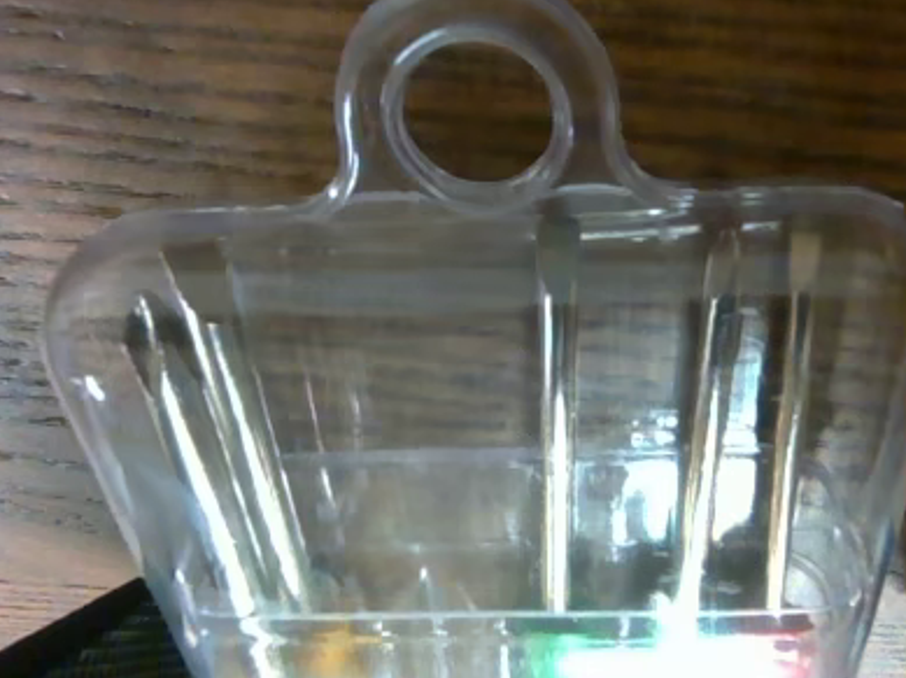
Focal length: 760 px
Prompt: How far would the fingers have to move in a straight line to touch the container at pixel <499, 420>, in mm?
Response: From the fingertips, the distance to the container at pixel <499, 420> comes to 29 mm.

